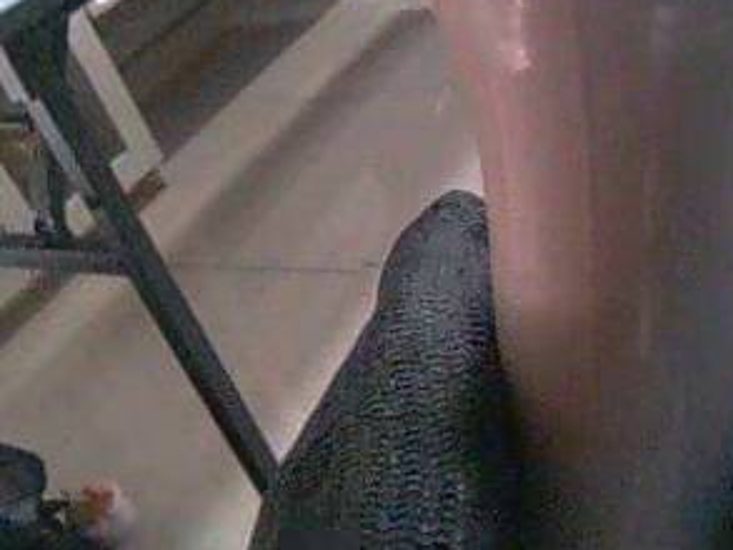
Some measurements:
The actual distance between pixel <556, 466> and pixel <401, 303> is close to 0.016 m.
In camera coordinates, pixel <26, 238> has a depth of 0.897 m.
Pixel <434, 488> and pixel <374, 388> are 0.009 m apart.
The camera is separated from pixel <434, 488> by 0.062 m.
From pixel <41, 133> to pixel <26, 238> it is 0.164 m.
